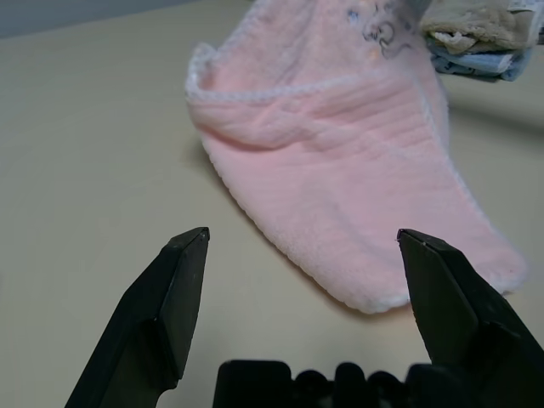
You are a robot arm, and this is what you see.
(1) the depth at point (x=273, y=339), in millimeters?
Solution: Point (x=273, y=339) sits about 194 mm away.
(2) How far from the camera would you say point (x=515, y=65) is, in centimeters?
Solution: The camera is 47.8 cm from point (x=515, y=65).
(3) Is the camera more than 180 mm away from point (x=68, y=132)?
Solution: yes
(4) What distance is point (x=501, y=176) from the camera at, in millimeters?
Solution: Somewhere near 304 mm.
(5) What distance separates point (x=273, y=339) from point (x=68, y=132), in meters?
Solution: That's roughly 0.362 m.
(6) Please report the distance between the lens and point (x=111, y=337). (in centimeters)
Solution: About 7.0 cm.
